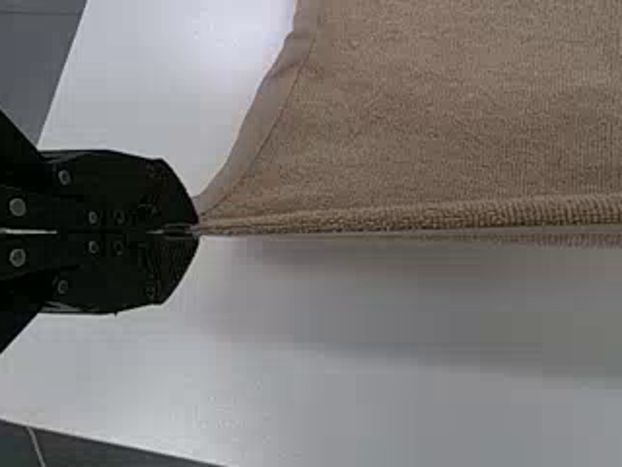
How far does the spot at pixel 276,314 lie from the point of view of this shot?
[A] 9 inches
[B] 5 inches

A

Could you estimate how far the spot at pixel 218,322 is from the camera?
[A] 3 inches
[B] 9 inches
[C] 6 inches
[D] 4 inches

B

How far is the spot at pixel 399,333 from where the picture was taken?
[A] 9 inches
[B] 6 inches

A

